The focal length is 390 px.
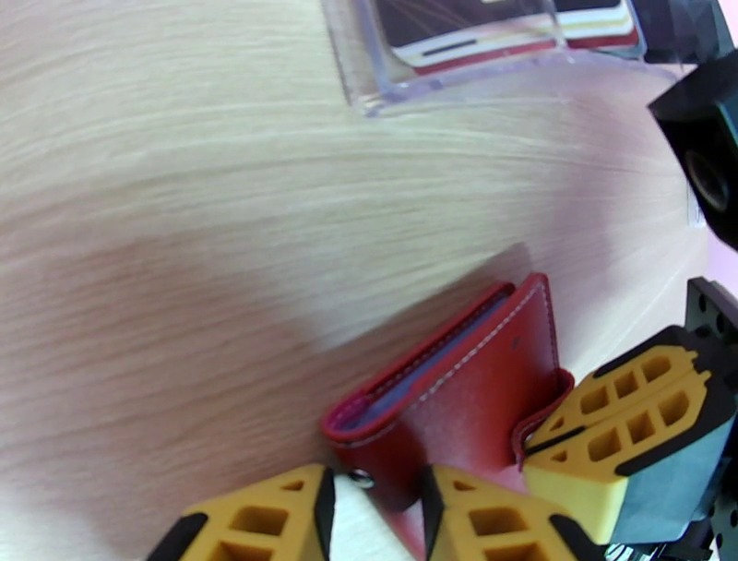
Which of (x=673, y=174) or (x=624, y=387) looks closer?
(x=624, y=387)

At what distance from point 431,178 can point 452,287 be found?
0.098ft

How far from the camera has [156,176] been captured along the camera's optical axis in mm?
62

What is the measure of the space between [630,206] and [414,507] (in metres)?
0.184

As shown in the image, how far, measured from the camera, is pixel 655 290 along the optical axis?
0.216 metres

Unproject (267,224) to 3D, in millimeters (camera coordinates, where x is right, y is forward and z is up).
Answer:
(-21, 76, 13)

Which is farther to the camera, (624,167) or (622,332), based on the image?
(622,332)

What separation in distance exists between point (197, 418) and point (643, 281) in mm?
244

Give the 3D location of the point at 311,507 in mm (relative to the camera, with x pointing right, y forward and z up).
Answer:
(-12, 68, -44)

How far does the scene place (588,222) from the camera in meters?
0.143

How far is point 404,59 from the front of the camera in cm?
7.6

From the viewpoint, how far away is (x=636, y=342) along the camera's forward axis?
0.205 metres

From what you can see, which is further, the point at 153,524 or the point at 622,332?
the point at 622,332

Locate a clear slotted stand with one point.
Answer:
(443, 89)

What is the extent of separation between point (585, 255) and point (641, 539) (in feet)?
0.381

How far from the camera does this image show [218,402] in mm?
75

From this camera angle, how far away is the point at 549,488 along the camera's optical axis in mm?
96

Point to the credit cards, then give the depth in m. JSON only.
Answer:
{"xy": [479, 41], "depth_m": 0.066}

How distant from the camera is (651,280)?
207mm
